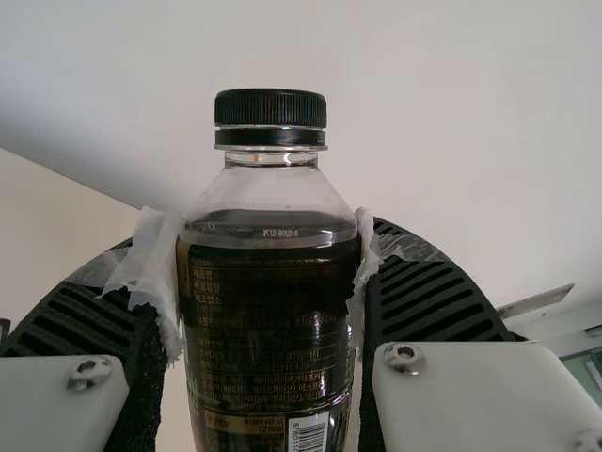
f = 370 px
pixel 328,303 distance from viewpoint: 3.9 inches
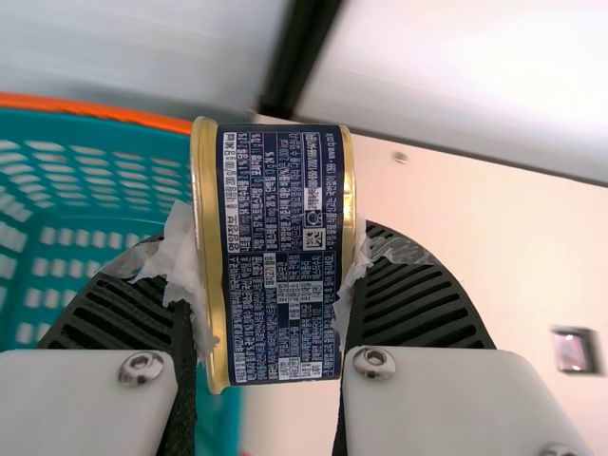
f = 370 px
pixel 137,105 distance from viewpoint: 18.5 inches
